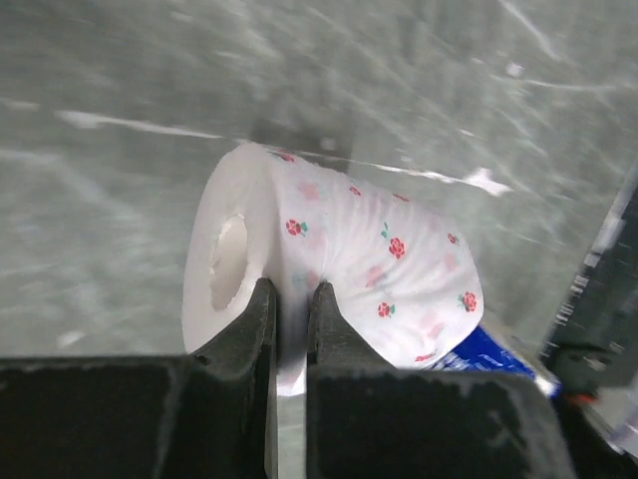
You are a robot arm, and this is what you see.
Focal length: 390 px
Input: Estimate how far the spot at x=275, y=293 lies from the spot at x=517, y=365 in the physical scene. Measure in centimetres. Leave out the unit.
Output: 19.8
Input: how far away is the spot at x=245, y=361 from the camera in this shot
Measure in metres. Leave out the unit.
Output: 0.075
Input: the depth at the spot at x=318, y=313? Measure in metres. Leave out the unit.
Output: 0.106
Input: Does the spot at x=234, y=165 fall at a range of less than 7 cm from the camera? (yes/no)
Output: No.
